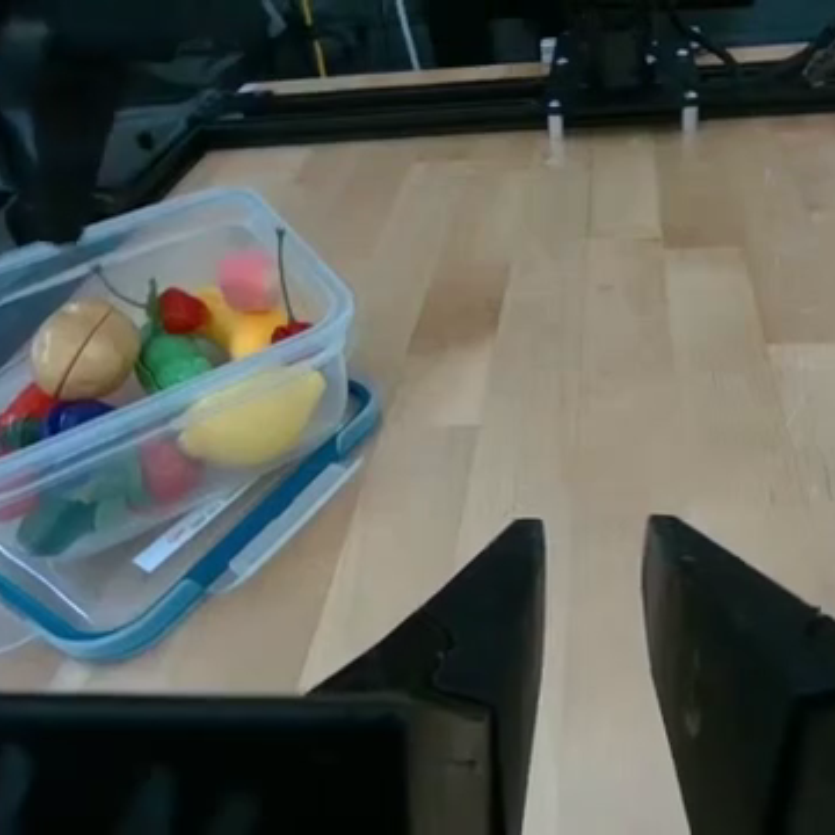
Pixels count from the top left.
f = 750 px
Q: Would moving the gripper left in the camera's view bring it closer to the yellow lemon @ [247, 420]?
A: yes
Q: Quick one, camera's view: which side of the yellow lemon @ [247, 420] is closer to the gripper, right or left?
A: right
